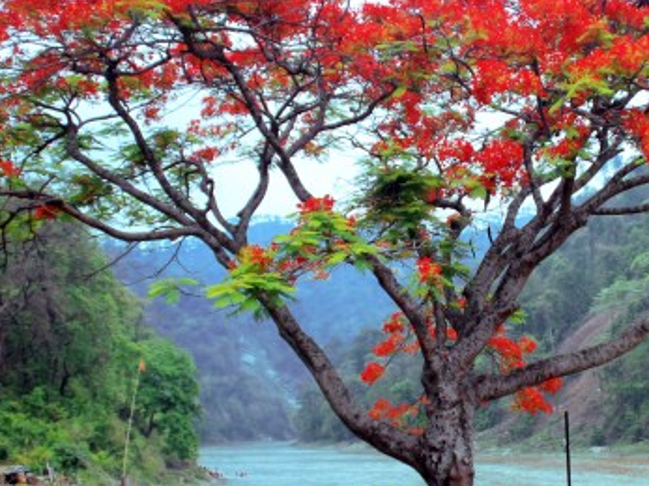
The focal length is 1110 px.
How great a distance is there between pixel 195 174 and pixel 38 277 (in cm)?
2573

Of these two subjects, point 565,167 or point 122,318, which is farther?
point 122,318

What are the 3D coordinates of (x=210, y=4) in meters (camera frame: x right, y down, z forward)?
(-1.20, -2.56, 12.30)

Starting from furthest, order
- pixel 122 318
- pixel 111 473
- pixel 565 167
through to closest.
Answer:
pixel 122 318, pixel 111 473, pixel 565 167

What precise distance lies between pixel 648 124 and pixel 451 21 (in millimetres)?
2461

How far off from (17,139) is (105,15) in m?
2.19

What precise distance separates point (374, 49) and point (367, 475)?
4952cm

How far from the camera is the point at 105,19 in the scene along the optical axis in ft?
38.7

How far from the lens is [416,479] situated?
53548 mm

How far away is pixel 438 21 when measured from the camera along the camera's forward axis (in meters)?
12.3

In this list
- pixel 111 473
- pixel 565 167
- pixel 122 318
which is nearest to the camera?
pixel 565 167

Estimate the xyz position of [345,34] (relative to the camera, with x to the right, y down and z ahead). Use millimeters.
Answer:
(249, -2375, 12864)

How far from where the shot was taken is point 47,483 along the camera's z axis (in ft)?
104

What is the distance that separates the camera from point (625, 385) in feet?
245

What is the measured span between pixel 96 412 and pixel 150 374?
9.07 metres

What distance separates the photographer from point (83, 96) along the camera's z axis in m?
13.2

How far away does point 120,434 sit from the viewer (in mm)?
47287

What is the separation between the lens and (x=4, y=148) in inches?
520

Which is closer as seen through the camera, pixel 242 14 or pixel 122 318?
pixel 242 14

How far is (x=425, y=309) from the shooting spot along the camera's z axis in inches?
535

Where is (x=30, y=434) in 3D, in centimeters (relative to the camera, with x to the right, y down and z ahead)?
(-1029, 680, 4053)

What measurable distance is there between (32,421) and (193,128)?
28.9m
